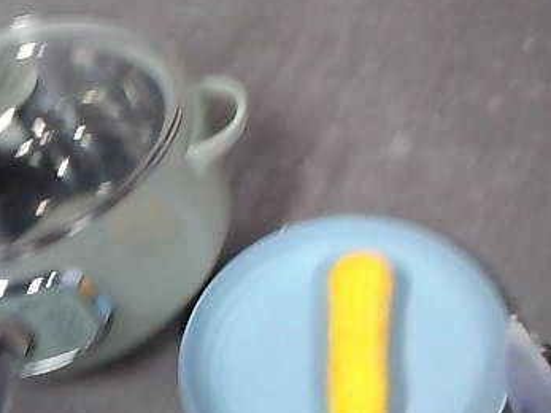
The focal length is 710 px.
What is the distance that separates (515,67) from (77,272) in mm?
408

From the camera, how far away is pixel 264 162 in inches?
23.06

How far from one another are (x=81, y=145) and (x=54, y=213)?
5.8 cm

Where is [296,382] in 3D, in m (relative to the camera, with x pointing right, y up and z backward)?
(0.013, -0.109, -0.440)

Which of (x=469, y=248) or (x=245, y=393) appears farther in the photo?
(x=469, y=248)

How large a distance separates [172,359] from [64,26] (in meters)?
0.248

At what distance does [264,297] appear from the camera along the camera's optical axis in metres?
0.485

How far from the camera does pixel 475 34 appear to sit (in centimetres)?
64.9

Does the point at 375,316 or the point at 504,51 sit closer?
the point at 375,316

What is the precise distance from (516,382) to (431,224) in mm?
391

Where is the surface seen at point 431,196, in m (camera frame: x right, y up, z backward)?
(0.115, 0.008, -0.531)

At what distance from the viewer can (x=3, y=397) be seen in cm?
12.3

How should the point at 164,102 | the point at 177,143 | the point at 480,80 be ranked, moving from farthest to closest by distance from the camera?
the point at 480,80 > the point at 164,102 > the point at 177,143

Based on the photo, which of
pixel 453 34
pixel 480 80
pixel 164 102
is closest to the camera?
pixel 164 102

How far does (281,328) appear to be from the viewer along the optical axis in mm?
468

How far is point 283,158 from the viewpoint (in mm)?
585

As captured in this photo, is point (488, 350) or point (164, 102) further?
point (164, 102)

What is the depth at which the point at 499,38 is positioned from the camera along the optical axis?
0.638 metres

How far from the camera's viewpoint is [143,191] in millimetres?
403

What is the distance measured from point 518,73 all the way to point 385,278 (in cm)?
25.8

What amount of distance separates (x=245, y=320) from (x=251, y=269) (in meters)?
0.036

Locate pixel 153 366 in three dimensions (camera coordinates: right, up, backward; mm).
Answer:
(-81, -105, -469)

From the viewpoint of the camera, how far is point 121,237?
402 millimetres
